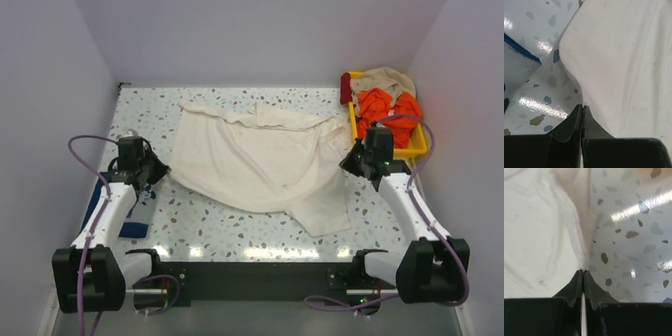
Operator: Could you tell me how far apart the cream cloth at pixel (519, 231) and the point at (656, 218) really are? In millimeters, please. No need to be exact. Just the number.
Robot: 275
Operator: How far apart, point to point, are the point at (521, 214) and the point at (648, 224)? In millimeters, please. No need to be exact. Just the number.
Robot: 254
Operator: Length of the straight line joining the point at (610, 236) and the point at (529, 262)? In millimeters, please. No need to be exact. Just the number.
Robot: 193
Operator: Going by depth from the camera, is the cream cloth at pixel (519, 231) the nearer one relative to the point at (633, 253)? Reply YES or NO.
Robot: NO.
